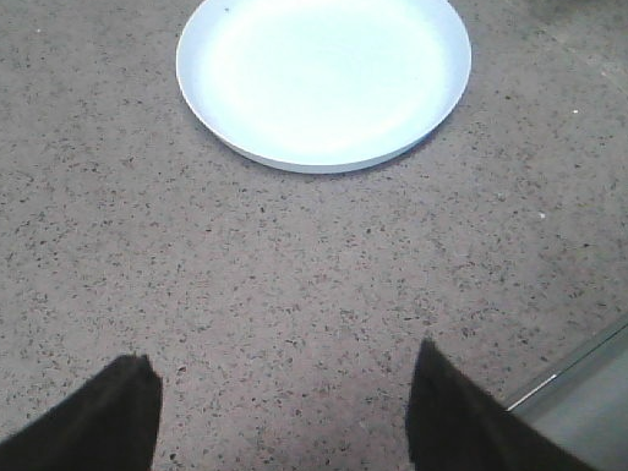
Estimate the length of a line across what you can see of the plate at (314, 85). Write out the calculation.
Real span ≈ 17.3 cm
Edge pixels: (180, 85), (465, 85)
Span in pixels = 465 - 180 = 285 px
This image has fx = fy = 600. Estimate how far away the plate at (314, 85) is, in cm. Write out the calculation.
Distance from the camera = focal length · real span / span in pixels = 600 · 17.3 / 285 = 36.4 cm
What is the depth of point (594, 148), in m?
0.355
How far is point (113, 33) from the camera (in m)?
0.424
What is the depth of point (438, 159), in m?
0.356
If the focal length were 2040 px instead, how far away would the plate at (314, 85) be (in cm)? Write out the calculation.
Distance from the camera = focal length · real span / span in pixels = 2040 · 17.3 / 285 = 123.8 cm
